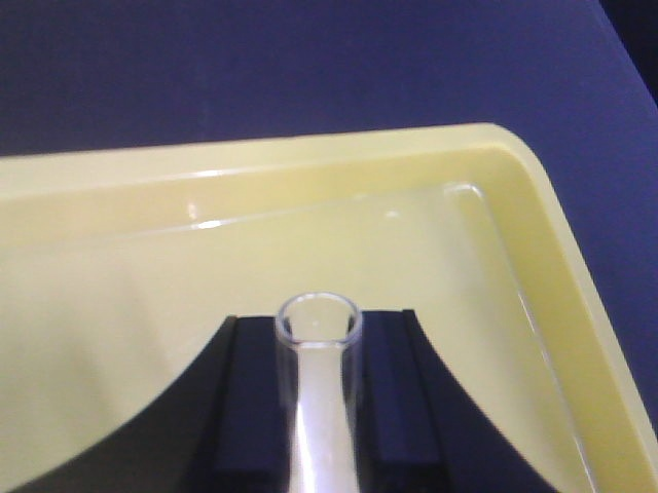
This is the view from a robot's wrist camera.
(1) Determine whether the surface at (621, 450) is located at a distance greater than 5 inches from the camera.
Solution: yes
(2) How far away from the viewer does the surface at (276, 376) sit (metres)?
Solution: The depth is 0.090 metres.
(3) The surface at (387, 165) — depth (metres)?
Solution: Depth: 0.250 metres.
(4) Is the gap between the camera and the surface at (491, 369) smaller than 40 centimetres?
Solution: yes
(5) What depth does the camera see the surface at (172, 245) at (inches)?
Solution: 8.5 inches, roughly.
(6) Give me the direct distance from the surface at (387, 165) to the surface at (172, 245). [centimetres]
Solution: The distance is about 10.9 centimetres.
